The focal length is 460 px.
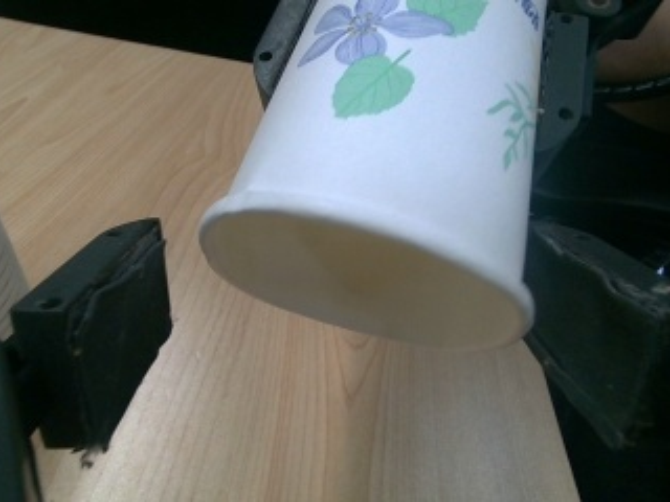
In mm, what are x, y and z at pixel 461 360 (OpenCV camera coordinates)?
(65, 57, 239)

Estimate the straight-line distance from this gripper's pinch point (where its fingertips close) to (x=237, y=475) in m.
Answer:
0.11

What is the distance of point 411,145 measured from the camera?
2.69 inches

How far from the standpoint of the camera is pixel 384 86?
74mm

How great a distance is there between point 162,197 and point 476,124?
0.842ft

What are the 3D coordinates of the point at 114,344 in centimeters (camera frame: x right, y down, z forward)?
(-3.8, 1.6, 7.7)

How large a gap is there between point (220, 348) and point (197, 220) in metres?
0.10

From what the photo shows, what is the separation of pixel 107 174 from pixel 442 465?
268 mm

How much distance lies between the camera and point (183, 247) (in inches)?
10.35

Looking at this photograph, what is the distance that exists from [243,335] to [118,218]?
0.380ft

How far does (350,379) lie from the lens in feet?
0.72

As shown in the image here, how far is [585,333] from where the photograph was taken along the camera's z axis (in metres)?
0.08

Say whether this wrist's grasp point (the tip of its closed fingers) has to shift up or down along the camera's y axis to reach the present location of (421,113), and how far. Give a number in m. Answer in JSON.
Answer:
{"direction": "up", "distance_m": 0.029}

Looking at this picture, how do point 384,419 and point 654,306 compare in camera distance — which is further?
point 384,419

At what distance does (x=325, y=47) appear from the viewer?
0.08 meters

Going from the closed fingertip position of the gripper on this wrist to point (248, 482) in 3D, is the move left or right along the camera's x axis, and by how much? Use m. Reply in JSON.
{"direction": "left", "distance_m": 0.038}

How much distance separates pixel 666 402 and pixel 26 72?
48.5 cm

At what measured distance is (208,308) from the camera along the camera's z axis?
0.768 ft

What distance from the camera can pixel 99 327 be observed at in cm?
7.2

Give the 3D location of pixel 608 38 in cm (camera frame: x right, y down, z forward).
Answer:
(6.8, -5.3, 11.6)

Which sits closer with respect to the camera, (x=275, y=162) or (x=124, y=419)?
(x=275, y=162)

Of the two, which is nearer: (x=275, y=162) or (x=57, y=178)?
(x=275, y=162)

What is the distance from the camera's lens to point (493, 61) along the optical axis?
8.3cm

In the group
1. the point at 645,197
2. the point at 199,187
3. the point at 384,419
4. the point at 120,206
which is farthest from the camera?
the point at 645,197

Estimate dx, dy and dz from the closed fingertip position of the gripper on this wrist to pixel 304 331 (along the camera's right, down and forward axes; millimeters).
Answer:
(-20, 34, 120)

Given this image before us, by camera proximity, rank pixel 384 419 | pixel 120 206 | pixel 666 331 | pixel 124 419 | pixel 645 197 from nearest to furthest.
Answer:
pixel 666 331 < pixel 124 419 < pixel 384 419 < pixel 120 206 < pixel 645 197

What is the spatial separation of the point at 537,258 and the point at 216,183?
0.26 metres
